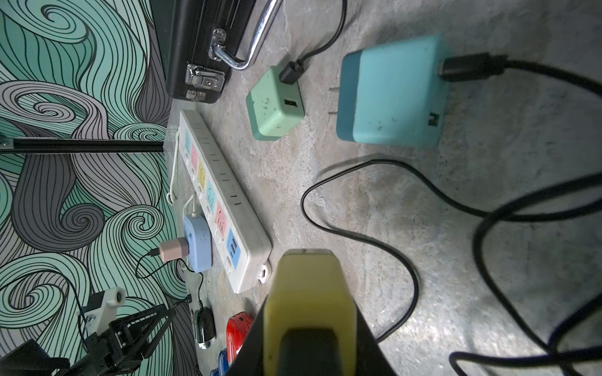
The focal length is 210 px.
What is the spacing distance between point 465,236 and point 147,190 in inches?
35.89

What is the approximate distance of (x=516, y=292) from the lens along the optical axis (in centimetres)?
8.8

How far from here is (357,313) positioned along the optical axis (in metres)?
0.08

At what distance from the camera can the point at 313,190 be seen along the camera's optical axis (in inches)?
6.89

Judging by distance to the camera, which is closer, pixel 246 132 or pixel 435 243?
pixel 435 243

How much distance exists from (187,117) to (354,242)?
0.34 m

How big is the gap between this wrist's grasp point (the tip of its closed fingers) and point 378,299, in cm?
6.6

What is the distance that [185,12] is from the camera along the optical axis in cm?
19.7

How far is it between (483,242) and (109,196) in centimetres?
92.8

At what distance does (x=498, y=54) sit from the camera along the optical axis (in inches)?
3.38

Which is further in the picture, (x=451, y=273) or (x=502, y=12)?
(x=451, y=273)

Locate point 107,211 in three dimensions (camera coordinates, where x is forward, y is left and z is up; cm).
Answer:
(67.1, 63.1, -7.6)

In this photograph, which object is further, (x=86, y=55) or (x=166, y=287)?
(x=166, y=287)

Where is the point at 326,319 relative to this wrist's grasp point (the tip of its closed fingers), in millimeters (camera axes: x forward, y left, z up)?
(-35, -5, 15)

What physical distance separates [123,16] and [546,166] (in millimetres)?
618

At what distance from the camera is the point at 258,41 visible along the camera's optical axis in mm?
207

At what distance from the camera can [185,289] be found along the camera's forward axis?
72.2cm

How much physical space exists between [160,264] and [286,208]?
72.7 centimetres

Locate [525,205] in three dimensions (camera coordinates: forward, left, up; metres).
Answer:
(0.083, -0.086, -0.007)

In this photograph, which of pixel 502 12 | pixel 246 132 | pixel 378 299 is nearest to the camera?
pixel 502 12

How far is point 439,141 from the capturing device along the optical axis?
0.338 ft

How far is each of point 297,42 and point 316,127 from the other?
7.0cm

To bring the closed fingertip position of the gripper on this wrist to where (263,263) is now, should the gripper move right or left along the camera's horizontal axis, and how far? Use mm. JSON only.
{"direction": "left", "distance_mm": 48}

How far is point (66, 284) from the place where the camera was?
1.886ft

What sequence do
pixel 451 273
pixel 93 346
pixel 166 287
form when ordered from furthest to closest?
pixel 166 287 → pixel 93 346 → pixel 451 273

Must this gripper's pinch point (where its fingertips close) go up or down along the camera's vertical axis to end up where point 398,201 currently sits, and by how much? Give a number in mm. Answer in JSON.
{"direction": "up", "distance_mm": 42}

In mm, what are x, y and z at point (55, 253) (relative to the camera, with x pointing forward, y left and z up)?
(579, 688, -172)
